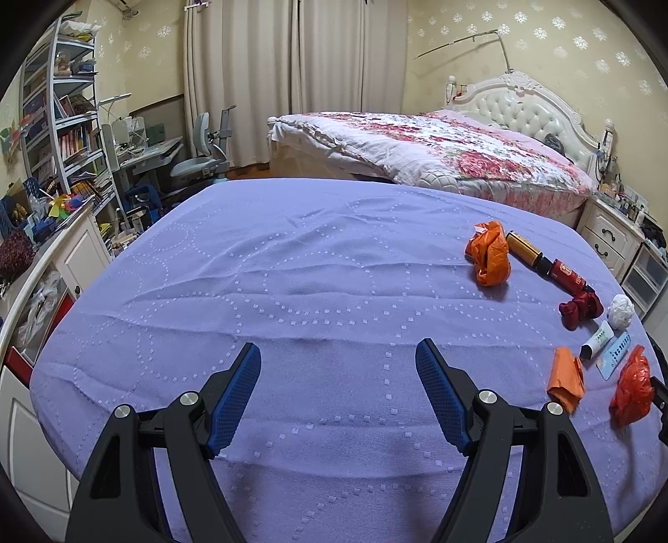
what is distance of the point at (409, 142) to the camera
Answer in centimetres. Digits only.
66.4
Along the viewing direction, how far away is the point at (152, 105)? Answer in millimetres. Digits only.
1570
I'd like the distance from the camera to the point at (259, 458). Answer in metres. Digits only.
0.115
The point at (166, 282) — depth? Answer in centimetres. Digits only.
22.6
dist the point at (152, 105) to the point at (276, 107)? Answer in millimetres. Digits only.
1325
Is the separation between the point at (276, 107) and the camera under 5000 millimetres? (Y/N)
Y.
